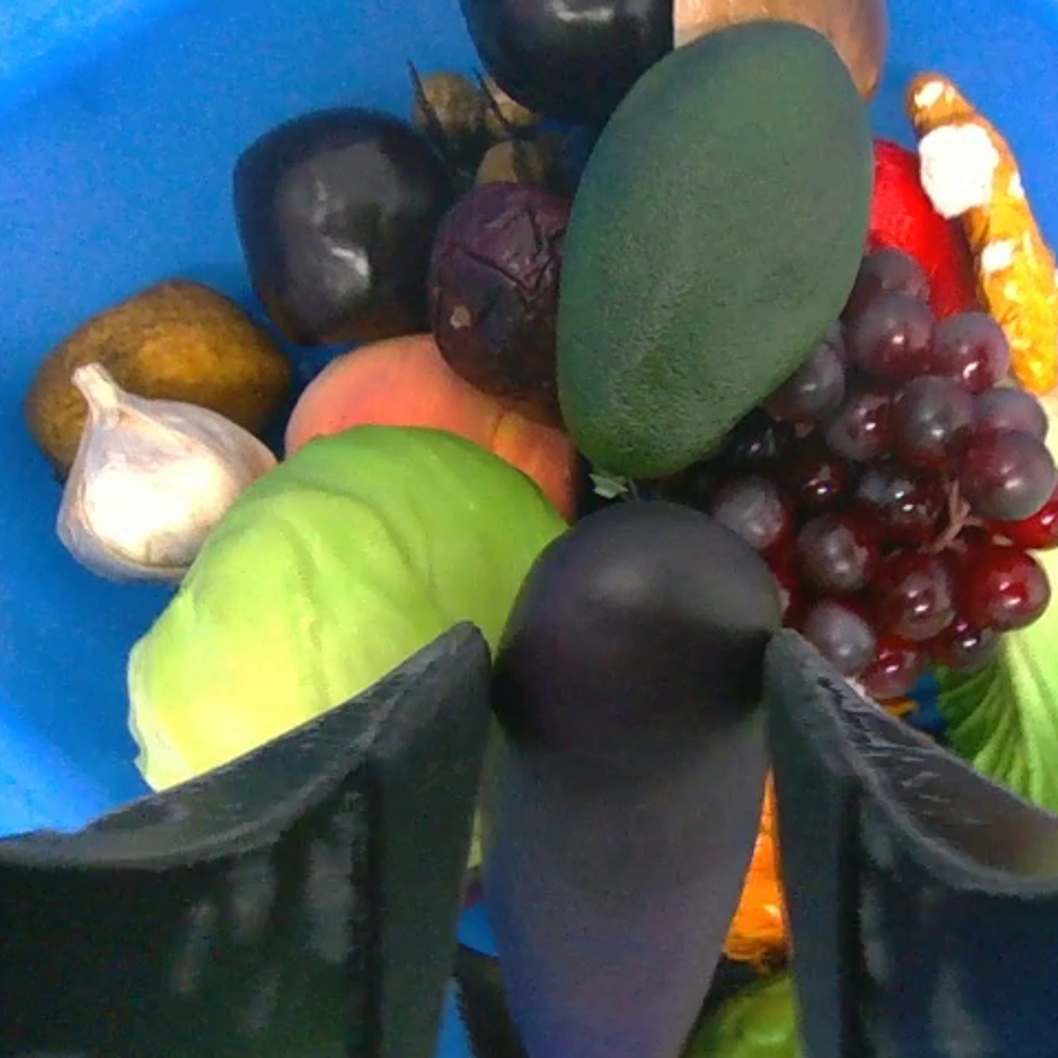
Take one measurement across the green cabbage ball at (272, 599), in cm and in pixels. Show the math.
Physical size: about 8.0 cm
Opposite edges: (129, 664), (532, 484)
Size in the image = sqrt((532 - 129)^2 + (664 - 484)^2) = 441 px
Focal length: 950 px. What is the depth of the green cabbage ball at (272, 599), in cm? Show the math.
Depth = focal length * physical size / size in the image = 950 * 8.0 / 441 = 17.2 cm
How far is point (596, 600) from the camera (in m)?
0.12
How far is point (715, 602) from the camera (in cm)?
12.1
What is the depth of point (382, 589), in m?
0.17
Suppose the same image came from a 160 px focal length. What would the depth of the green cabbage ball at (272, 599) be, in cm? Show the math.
Depth = focal length * physical size / size in the image = 160 * 8.0 / 441 = 2.9 cm
